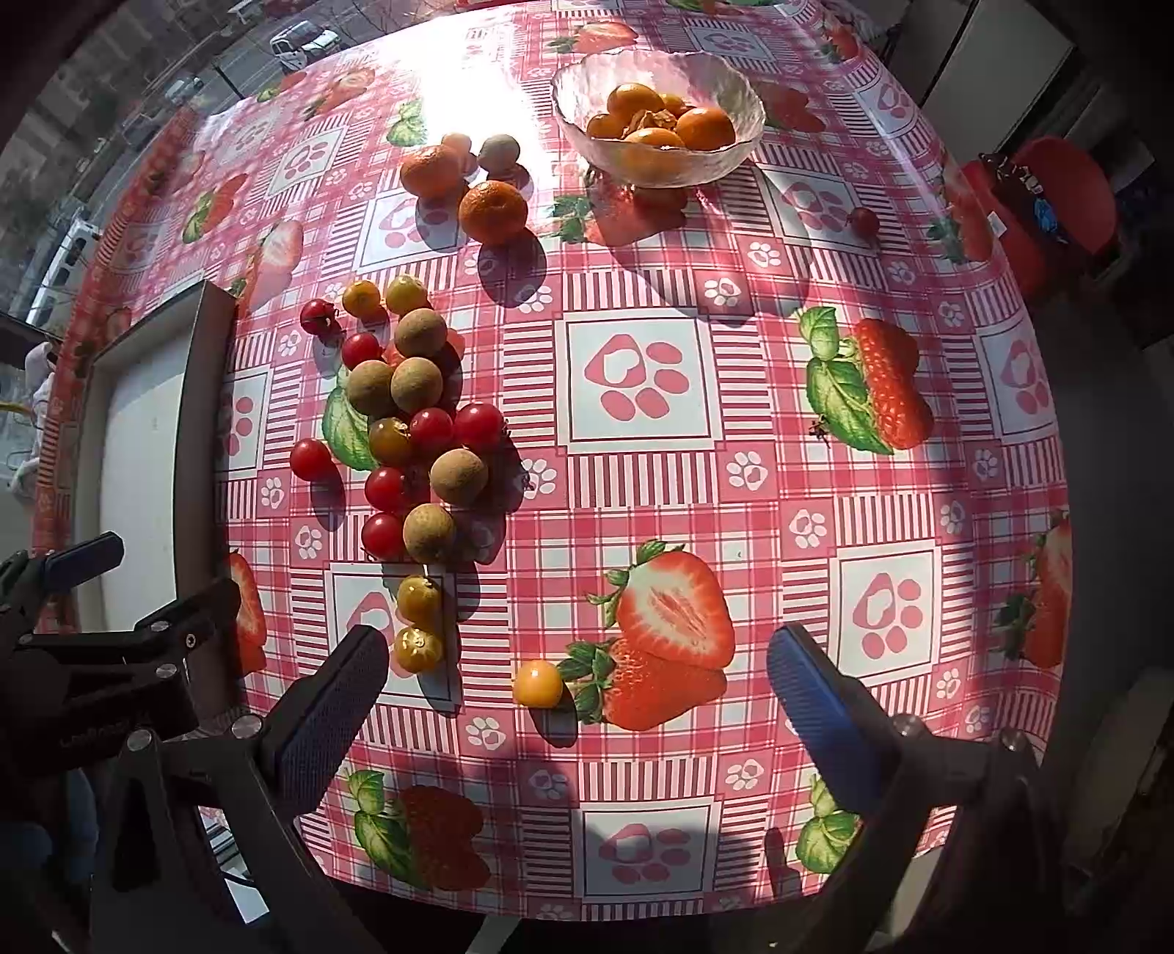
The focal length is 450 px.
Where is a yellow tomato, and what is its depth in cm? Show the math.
Position in the image: (536, 684)
Edges: (513, 684), (563, 684)
Span in the image = 563 - 513 = 50 px
Physical span ~ 2.1 cm
Depth = focal length * physical span / span in the image = 450 * 2.1 / 50 = 18.9 cm
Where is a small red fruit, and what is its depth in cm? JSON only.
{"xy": [381, 534], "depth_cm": 18.7}
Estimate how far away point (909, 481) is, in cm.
18.4
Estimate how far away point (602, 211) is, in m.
0.21
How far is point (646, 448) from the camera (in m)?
0.20
